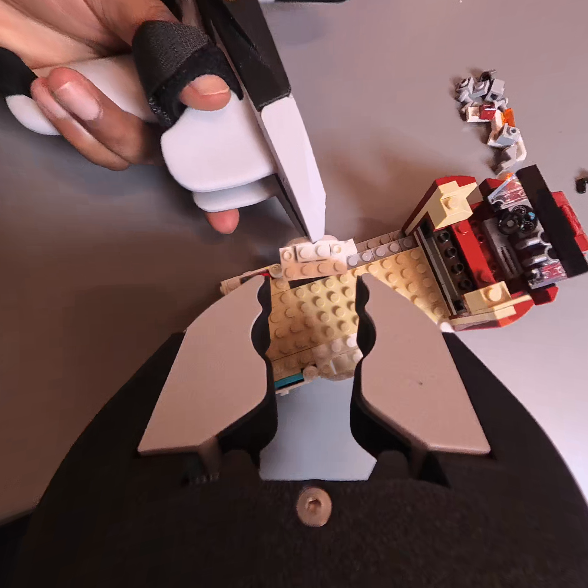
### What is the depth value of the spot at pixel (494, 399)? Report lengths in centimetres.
6.8 centimetres

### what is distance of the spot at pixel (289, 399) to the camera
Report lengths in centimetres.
16.6 centimetres

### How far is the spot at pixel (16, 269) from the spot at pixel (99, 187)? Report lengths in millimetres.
69 millimetres

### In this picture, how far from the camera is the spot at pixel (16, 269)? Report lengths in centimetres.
19.4 centimetres

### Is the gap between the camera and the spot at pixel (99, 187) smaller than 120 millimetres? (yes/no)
no

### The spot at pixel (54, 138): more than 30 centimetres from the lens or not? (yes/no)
no

